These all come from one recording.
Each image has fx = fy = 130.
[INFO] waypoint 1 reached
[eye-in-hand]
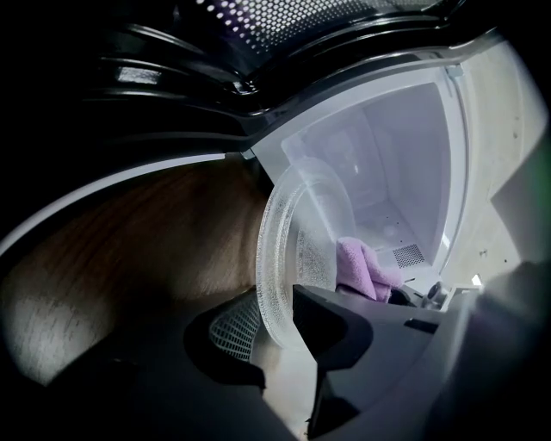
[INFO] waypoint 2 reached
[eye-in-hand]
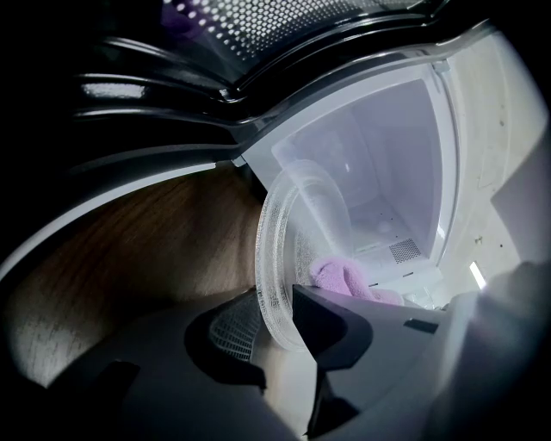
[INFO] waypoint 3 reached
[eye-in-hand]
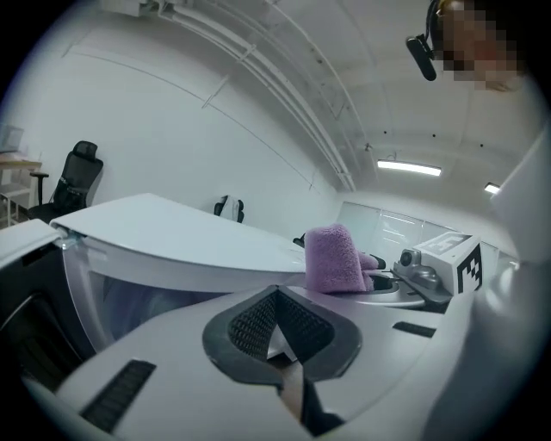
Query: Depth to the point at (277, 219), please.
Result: 2473 millimeters
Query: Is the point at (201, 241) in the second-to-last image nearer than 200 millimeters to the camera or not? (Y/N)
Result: Y
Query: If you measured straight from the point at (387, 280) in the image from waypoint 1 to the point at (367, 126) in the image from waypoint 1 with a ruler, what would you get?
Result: 351 millimeters
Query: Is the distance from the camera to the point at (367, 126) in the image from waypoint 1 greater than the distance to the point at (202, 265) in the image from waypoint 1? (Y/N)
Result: Y
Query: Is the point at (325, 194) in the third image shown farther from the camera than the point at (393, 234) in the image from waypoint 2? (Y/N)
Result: Y
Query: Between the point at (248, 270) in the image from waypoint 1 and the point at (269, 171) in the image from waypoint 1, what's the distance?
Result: 106 millimeters
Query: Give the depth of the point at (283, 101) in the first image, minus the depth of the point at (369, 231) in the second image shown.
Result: -227 millimeters
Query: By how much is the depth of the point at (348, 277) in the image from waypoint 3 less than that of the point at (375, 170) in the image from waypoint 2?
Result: 206 millimeters
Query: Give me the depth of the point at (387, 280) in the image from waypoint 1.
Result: 120 millimeters
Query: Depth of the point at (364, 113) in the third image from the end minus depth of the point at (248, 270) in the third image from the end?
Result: 116 millimeters
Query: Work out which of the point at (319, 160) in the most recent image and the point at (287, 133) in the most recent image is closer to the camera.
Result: the point at (287, 133) in the most recent image
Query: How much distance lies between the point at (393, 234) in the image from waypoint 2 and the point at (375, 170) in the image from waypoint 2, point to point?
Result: 190 millimeters
